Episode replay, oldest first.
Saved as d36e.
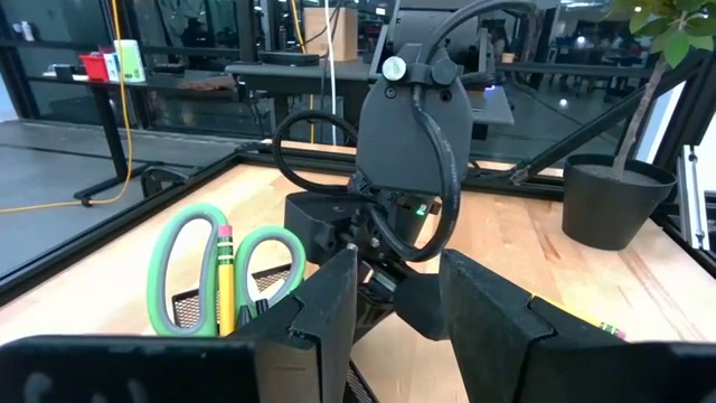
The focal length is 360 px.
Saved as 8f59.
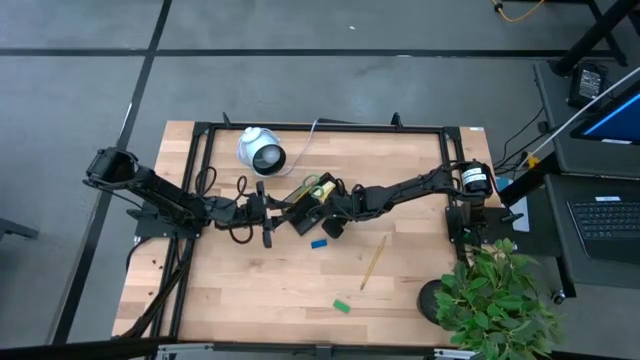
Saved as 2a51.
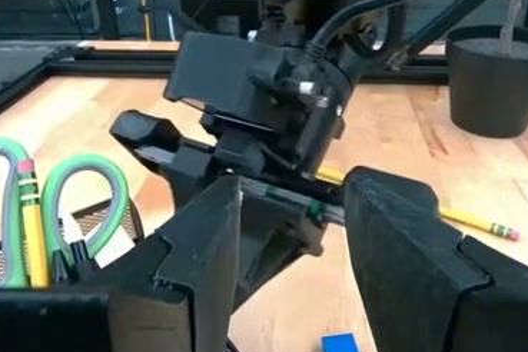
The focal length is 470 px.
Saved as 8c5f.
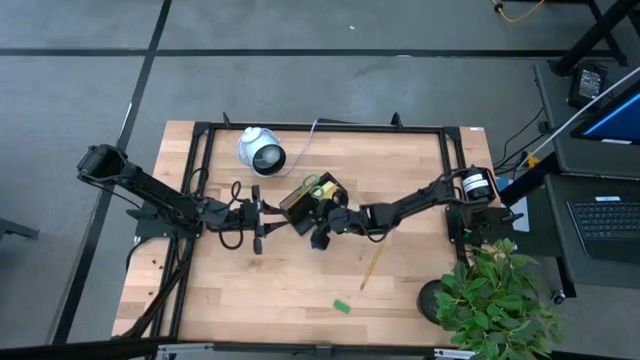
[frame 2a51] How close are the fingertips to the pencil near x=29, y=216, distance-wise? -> 13.9 cm
